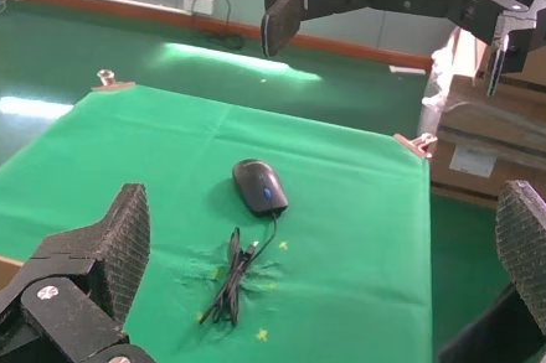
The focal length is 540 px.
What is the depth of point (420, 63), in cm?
289.4
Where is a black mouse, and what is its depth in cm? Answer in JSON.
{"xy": [257, 180], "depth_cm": 73.9}
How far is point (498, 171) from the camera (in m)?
1.866
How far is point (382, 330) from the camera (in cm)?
57.0
